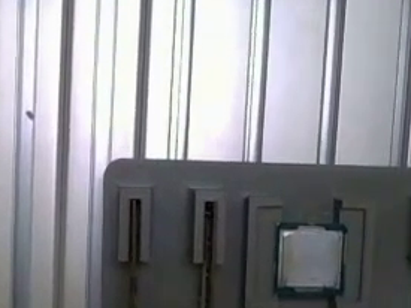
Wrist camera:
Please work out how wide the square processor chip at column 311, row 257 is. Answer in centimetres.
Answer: About 3.4 cm.
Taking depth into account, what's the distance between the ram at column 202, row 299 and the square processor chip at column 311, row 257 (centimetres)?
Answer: About 5.9 cm.
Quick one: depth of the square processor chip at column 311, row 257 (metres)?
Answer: About 0.296 m.
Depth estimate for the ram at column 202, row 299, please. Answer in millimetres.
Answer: About 302 mm.
